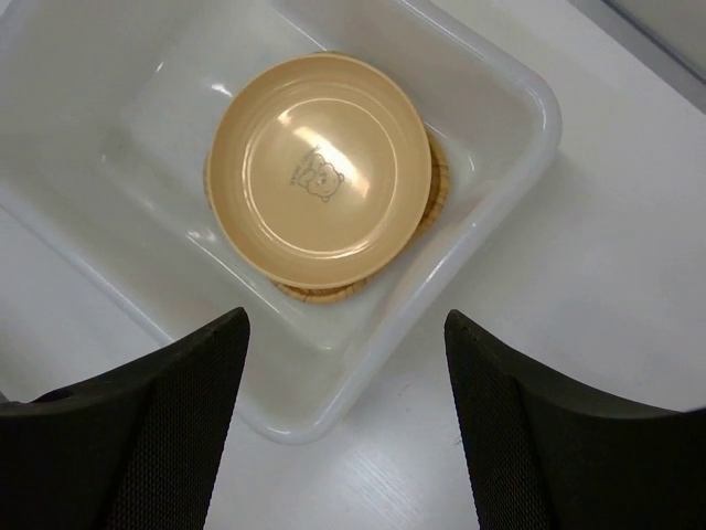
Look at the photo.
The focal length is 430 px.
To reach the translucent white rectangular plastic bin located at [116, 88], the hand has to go left.
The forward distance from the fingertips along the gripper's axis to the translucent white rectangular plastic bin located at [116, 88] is 34.1cm.
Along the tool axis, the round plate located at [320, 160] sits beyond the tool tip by 24.3cm.
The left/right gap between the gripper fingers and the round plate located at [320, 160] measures 3.4cm to the left.
